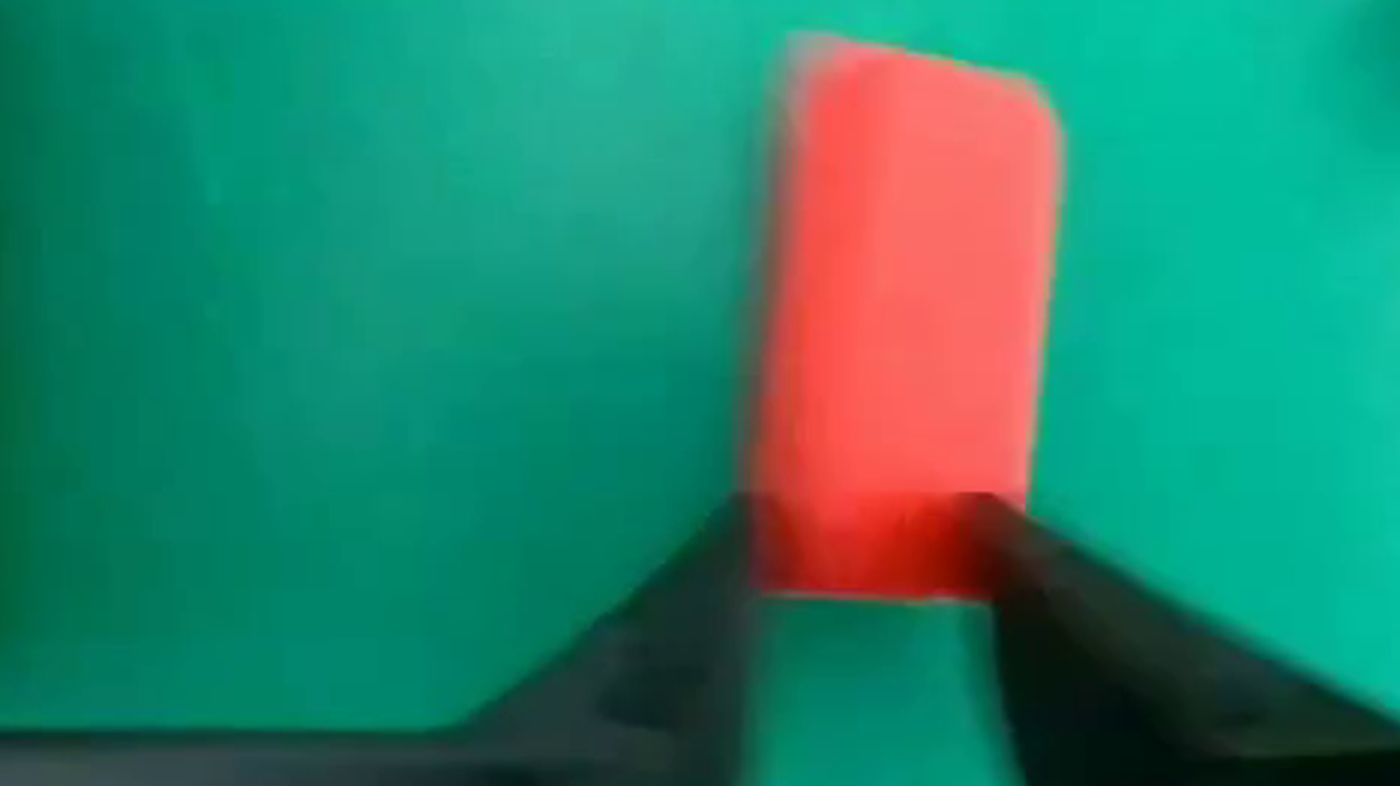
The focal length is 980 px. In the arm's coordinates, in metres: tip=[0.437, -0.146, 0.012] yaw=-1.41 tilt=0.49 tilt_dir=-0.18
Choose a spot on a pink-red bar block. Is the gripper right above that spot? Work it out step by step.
Pink-red bar block: at (900, 316)
Spot straight below the gripper: (855, 528)
Gap right in the picture ≈ 0.004 m
Gap up in the picture ≈ 0.023 m
Picture right, in the arm's axes = (cos(yaw), sin(yaw)) = (cos(-1.41), sin(-1.41)) = (0.160, -0.987)
Picture up, in the arm's axes = (-sin(yaw), cos(yaw)) = (0.987, 0.160)
Move = gap right * picture right + gap up * picture up = 0.004 * (0.160, -0.987) + 0.023 * (0.987, 0.160) = (0.023, 0.000) m
Target = tip + move = (0.437, -0.146) + (0.023, 0.000) = (0.460, -0.146) m
Length of the move = sqrt(0.023^2 + 0.000^2) = 0.023 m
Lined up (within 0.02 m)? 0.023 >= 0.02, so no
